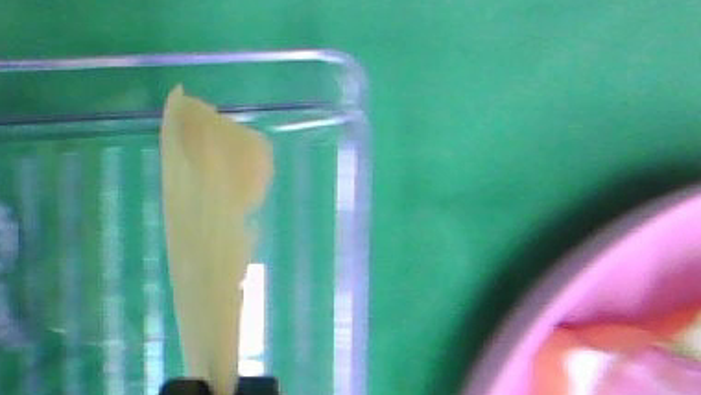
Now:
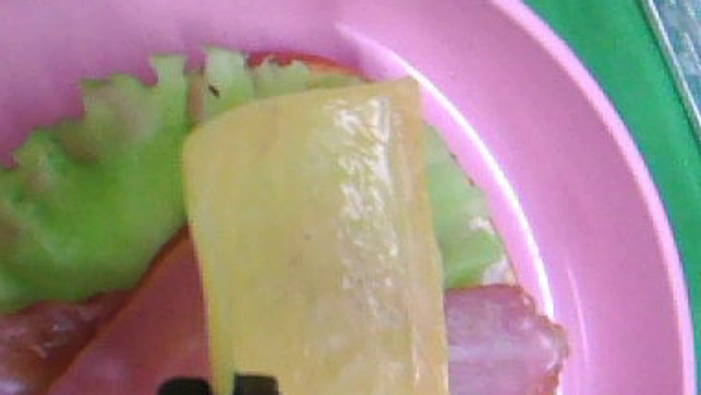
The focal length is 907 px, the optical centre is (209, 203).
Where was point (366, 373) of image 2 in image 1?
out of view
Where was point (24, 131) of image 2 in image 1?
out of view
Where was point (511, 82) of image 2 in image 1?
out of view
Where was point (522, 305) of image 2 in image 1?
out of view
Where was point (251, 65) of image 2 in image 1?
out of view
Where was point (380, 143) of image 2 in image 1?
out of view
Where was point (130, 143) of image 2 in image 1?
out of view
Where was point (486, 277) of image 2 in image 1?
out of view
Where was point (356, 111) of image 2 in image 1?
out of view
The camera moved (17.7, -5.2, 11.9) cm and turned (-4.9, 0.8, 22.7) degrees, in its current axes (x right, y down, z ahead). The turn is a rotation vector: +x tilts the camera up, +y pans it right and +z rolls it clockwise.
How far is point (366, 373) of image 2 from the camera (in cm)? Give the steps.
Same point in image 1: out of view, so can't triangulate
Depth by eye ≈ 14.4 cm
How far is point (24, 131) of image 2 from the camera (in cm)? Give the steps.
Same point in image 1: out of view, so can't triangulate
Depth by eye ≈ 16.9 cm
